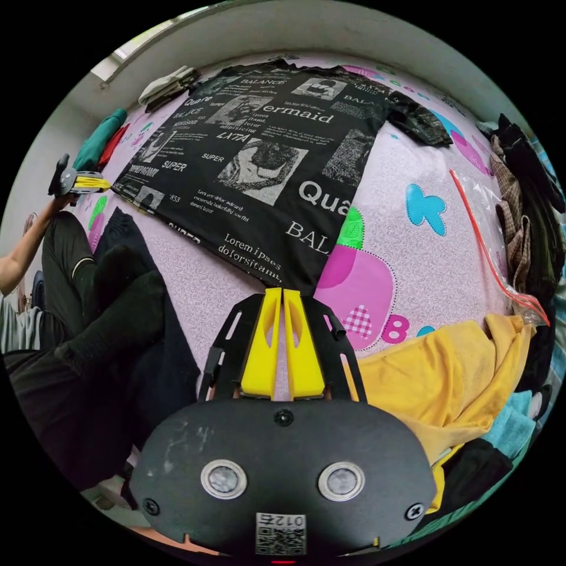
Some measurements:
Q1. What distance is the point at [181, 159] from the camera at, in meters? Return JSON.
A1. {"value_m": 0.240}

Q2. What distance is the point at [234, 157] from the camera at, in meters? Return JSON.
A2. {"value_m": 0.224}

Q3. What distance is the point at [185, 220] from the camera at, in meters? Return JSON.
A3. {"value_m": 0.230}

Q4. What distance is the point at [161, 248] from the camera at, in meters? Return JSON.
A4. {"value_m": 0.237}

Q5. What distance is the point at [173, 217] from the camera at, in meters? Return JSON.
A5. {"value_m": 0.233}

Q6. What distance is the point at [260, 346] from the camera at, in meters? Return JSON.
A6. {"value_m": 0.075}

